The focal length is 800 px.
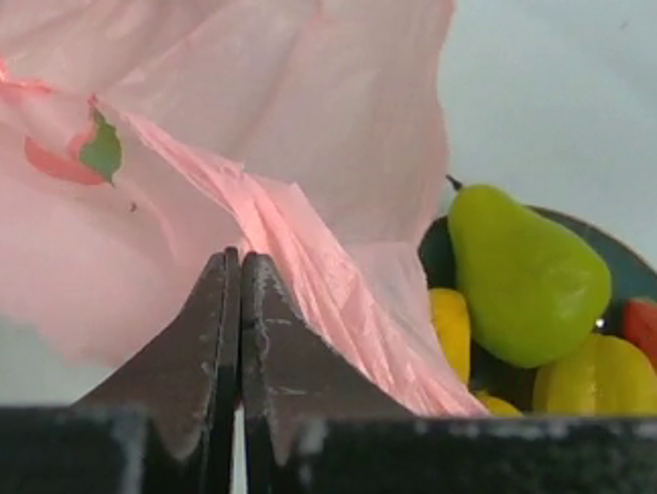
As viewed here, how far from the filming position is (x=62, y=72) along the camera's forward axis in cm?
40.8

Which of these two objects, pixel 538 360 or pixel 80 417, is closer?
pixel 80 417

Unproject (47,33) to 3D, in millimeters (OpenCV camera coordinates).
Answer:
(-153, -116, 413)

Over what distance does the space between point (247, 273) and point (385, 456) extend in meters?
0.102

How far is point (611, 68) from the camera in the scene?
525mm

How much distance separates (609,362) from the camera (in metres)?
0.401

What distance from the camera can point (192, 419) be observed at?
0.076m

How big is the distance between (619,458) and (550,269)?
35.8cm

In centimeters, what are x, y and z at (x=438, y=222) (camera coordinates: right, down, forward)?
(5.7, -1.4, 42.8)

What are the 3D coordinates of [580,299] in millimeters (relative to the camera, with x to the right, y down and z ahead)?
(116, 24, 385)

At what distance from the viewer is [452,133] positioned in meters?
0.477

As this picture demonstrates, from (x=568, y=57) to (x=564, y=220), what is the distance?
0.414 ft

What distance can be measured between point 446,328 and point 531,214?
0.077 meters

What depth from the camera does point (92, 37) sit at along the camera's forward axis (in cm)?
41.7

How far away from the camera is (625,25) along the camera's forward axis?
539 millimetres

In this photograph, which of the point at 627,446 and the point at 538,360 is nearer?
the point at 627,446

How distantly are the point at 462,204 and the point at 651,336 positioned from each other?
0.381 ft

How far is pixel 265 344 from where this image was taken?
10.1cm

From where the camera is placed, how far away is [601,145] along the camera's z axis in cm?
50.4

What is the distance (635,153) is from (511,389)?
18.9 centimetres
